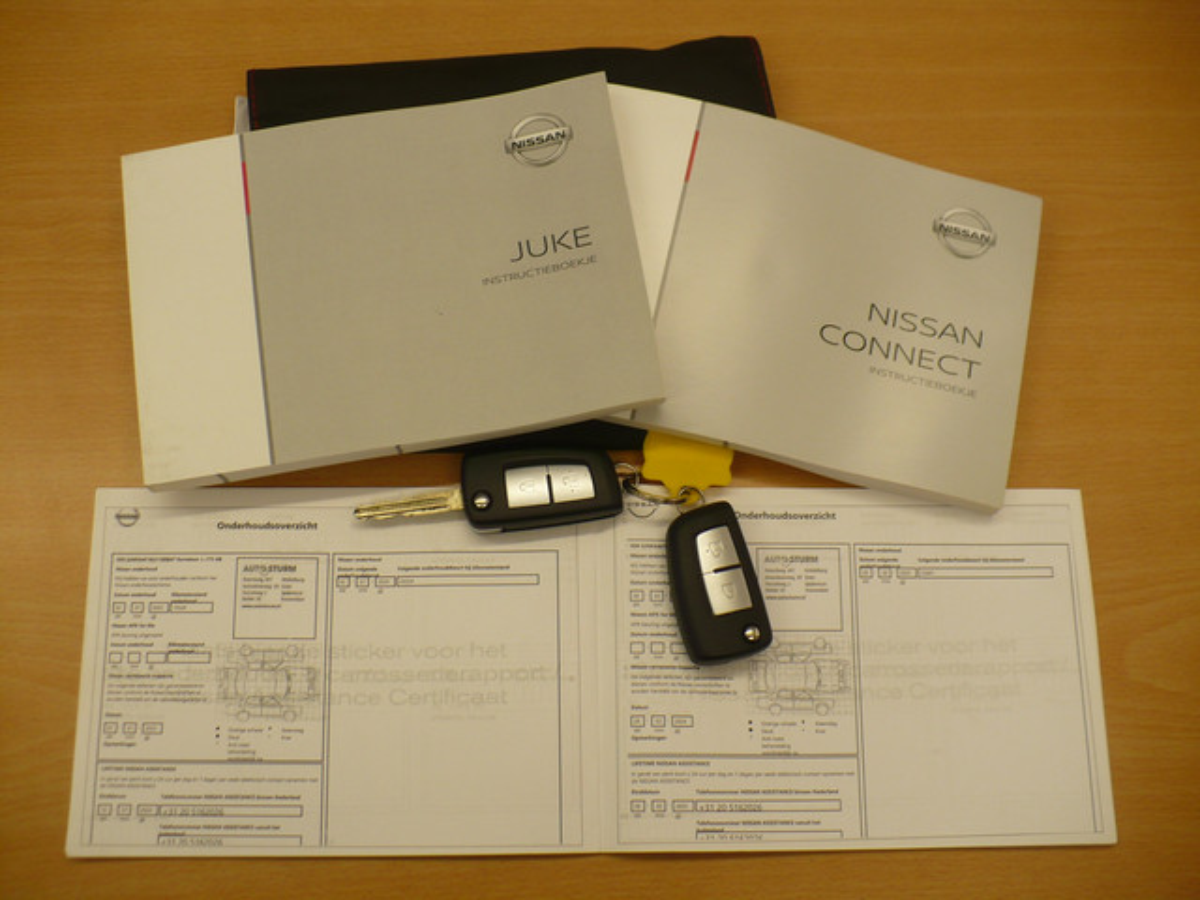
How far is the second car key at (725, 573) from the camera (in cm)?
53.3
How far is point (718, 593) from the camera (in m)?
0.53
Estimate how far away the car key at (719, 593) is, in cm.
53.3
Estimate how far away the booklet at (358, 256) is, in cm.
53.6
